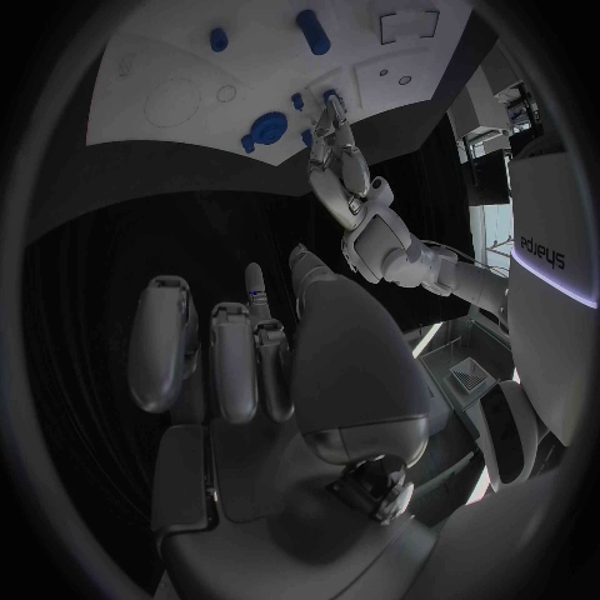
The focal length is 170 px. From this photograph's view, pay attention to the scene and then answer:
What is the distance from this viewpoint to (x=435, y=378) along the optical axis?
199.1 cm

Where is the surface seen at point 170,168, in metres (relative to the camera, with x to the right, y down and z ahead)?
(-0.203, -0.171, 0.193)

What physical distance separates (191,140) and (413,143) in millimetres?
663

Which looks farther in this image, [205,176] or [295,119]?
[205,176]

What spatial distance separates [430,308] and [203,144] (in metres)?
1.650

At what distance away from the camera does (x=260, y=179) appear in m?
0.425

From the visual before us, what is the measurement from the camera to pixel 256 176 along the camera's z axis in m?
0.399

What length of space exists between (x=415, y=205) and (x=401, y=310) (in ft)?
2.358

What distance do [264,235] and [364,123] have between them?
619 millimetres

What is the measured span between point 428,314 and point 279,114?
1.577 m

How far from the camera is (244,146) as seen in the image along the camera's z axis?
0.734 ft

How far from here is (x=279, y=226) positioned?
0.853 meters

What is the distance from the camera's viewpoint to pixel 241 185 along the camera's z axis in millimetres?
413

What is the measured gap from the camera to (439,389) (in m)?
1.888

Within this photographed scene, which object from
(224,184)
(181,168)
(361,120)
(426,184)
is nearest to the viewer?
(181,168)

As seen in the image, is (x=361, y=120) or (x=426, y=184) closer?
(x=361, y=120)

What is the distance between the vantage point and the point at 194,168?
0.758 feet

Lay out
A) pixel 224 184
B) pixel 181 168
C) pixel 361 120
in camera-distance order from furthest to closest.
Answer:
1. pixel 224 184
2. pixel 361 120
3. pixel 181 168

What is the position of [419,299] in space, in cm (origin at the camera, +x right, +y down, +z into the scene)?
(102.7, -0.3, 117.0)

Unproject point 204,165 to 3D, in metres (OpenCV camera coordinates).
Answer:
(-0.168, -0.197, 0.242)

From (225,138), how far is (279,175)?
0.279 meters

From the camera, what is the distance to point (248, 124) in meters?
0.192
